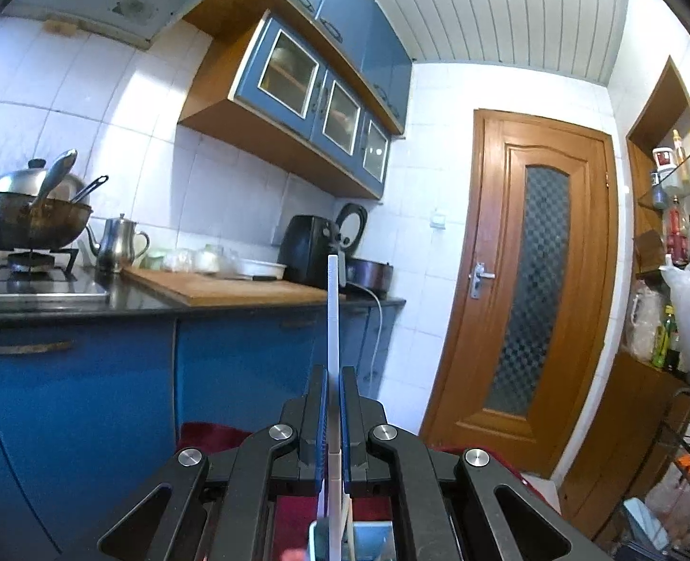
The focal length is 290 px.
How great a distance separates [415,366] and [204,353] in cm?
121.9

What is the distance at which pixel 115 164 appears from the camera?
648 millimetres

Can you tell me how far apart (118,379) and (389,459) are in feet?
1.613

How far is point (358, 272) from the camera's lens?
1.397 m

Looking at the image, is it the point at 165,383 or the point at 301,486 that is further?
the point at 165,383

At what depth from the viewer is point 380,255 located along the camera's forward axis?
1.623m

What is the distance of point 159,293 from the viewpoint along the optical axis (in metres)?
0.505

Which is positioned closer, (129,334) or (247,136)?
(129,334)

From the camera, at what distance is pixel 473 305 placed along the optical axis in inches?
53.38

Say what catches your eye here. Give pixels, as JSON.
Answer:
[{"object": "white stick", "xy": [333, 334]}, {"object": "blue holder", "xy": [316, 555]}]

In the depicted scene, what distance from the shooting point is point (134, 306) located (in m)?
0.375

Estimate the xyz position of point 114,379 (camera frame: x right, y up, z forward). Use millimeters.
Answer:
(-375, -156, 350)

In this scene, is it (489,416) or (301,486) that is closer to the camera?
(301,486)

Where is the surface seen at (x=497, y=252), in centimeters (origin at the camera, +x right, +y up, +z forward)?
(75.6, 14.8, 131.3)

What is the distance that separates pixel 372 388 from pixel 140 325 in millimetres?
1272

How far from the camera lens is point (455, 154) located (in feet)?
4.748

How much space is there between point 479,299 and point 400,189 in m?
0.740

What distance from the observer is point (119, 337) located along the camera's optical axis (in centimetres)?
35.8
